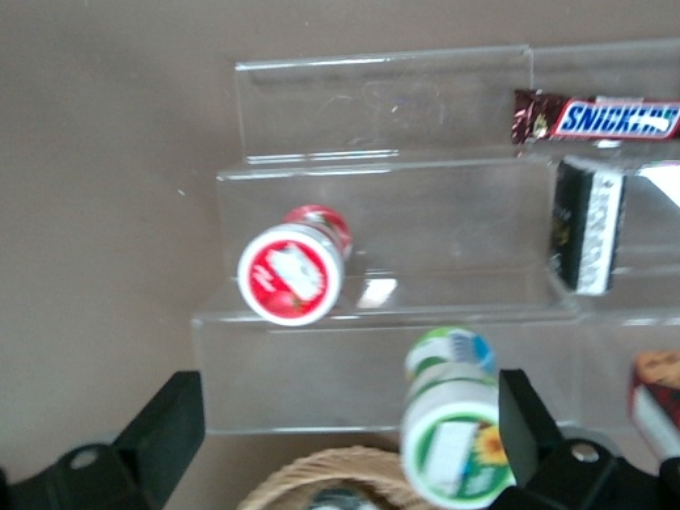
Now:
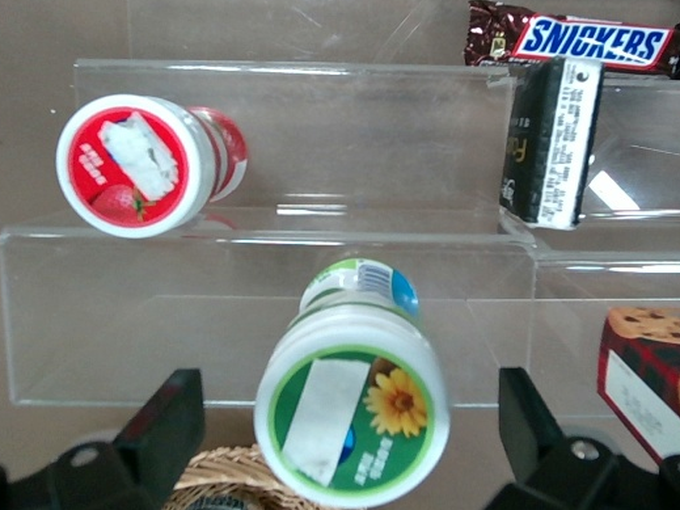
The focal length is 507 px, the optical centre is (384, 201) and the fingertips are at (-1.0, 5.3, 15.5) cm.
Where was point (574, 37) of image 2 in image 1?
[603, 117]
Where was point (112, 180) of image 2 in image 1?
[278, 288]
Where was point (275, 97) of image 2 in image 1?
[369, 192]
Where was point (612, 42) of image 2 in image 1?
[636, 118]
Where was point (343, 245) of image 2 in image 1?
[435, 317]
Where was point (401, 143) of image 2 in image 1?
[468, 220]
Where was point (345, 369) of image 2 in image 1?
[459, 427]
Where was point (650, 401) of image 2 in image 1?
[665, 429]
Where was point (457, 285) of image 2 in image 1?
[520, 339]
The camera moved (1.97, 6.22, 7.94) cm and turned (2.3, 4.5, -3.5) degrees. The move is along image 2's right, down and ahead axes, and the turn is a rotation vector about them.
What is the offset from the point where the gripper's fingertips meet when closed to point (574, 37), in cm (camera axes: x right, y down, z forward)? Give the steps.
Match in image 1: (603, 117)
Lens distortion: small
Corrected for the turn = (603, 117) rotated by (-2.3, -4.5, 3.5) degrees = (560, 152)
Shift in y = 152 - 37 = 115 px
Pixels from centre = 152 - 201 = -49 px
Depth = (focal length × move down - pixels from centre × move ahead) / shift = (507 × 6.22 - (-49) × 7.94) / 115 = (3153.54 - (-389.06)) / 115 = 3542.6 / 115 = 30.8 cm
Right of the camera = (x - centre x) × depth / focal length = (574 - 384) × 30.8 / 507 = 11.5 cm
Down from the camera = (y - centre y) × depth / focal length = (37 - 201) × 30.8 / 507 = -10.0 cm
Offset = (right, down, depth) - fingertips = (11.5, -10.0, 30.8) - (-1.0, 5.3, 15.5) = (12.5, -15.3, 15.3) cm
Between the fingers? no
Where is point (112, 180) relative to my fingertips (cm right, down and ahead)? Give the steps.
Match in image 1: (278, 288)
Lens distortion: small
Corrected for the turn = (278, 288) rotated by (-2.3, -4.5, 3.5) degrees = (229, 303)
Shift in y = 303 - 180 = 123 px
Pixels from centre = 303 - 201 = 102 px
Depth = (focal length × move down - pixels from centre × move ahead) / shift = (507 × 6.22 - 102 × 7.94) / 123 = (3153.54 - 809.88) / 123 = 2343.66 / 123 = 19.1 cm
Right of the camera = (x - centre x) × depth / focal length = (112 - 384) × 19.1 / 507 = -10.2 cm
Down from the camera = (y - centre y) × depth / focal length = (180 - 201) × 19.1 / 507 = -0.8 cm
Offset = (right, down, depth) - fingertips = (-10.2, -0.8, 19.1) - (-1.0, 5.3, 15.5) = (-9.2, -6.1, 3.6) cm
Between the fingers? no
